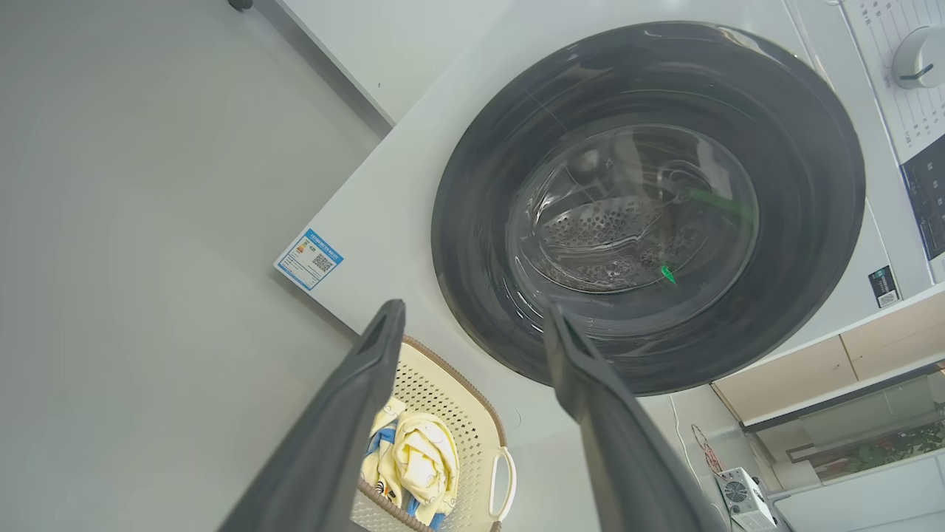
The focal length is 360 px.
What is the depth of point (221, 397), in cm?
43.9
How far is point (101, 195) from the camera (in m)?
0.453
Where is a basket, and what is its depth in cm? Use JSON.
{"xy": [480, 414], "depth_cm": 59.4}
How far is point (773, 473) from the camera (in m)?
3.573
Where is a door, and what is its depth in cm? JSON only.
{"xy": [812, 177], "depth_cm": 36.5}
